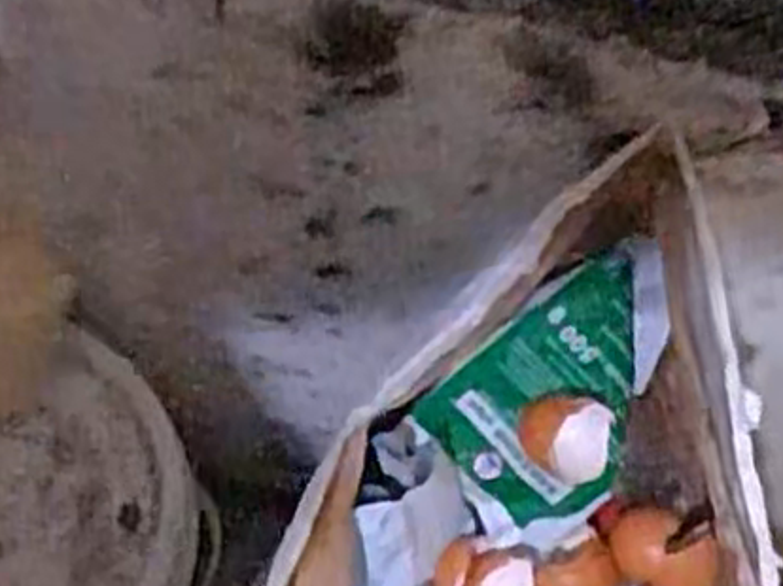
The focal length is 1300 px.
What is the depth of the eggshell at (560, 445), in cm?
62.8
